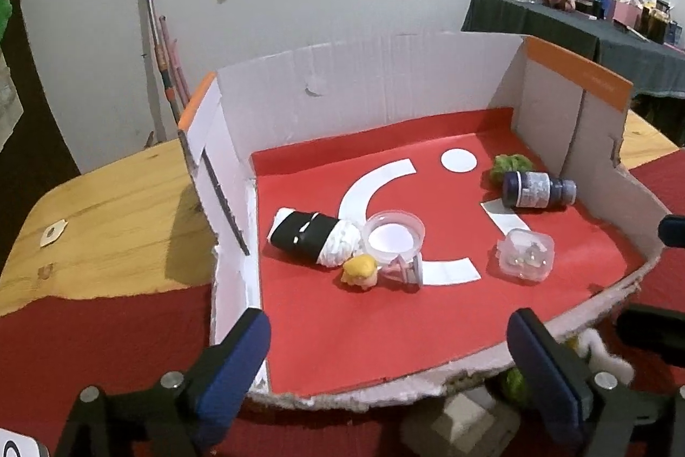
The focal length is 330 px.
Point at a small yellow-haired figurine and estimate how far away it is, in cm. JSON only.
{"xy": [359, 272], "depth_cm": 19.6}
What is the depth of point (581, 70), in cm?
20.8
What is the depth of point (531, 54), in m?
0.255
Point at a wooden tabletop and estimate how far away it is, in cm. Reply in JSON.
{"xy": [116, 215], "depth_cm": 26.6}
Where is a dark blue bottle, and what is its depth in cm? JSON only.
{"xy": [536, 190], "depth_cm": 23.5}
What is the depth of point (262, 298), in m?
0.196
